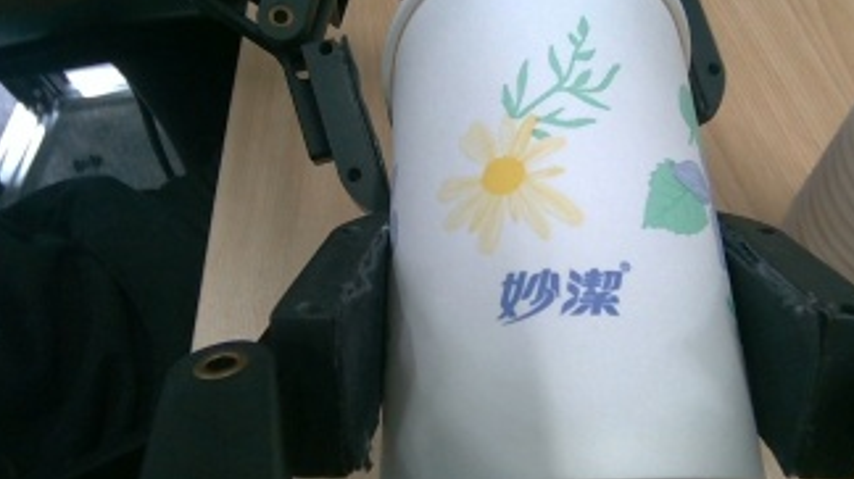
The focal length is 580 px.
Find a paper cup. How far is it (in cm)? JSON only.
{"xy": [568, 411], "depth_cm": 6.3}
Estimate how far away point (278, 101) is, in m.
0.295
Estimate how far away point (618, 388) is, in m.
0.064
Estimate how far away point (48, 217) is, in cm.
32.5
